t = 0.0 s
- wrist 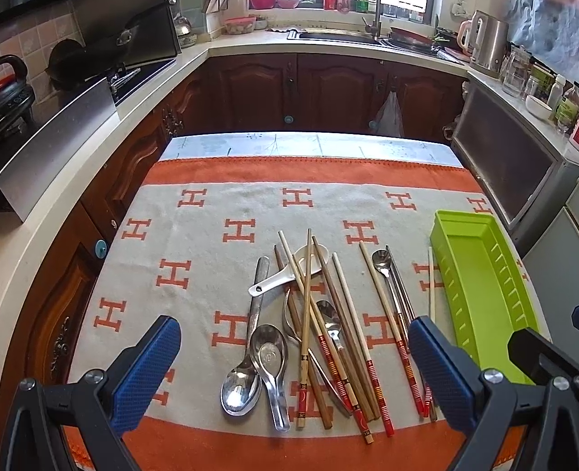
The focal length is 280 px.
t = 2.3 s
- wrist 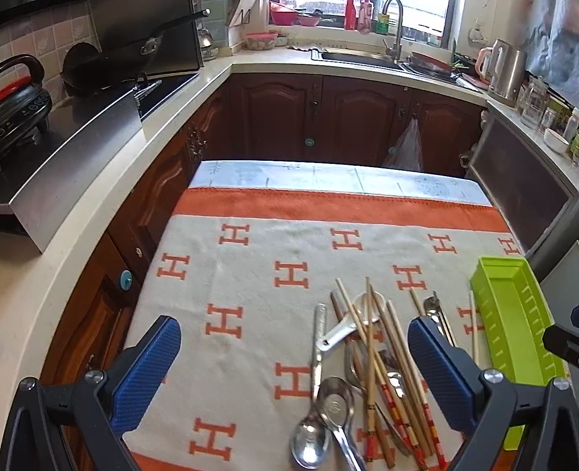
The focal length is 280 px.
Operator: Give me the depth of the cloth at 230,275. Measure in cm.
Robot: 37.8 centimetres
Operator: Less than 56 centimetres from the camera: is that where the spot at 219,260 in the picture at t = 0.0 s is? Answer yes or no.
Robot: yes
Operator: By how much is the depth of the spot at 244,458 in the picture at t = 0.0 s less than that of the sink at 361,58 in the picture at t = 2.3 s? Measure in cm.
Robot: 88.3 centimetres
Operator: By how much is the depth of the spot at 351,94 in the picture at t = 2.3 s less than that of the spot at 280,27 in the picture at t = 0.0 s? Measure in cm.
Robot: 20.3 centimetres
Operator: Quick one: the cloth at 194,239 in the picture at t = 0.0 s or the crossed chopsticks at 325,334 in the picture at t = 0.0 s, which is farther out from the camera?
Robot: the cloth
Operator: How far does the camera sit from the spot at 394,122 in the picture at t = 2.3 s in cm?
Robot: 102.8 centimetres
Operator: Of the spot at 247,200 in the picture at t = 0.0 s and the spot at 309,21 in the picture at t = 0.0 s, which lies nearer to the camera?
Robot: the spot at 247,200 in the picture at t = 0.0 s
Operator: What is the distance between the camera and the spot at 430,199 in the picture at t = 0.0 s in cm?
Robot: 44.7 centimetres
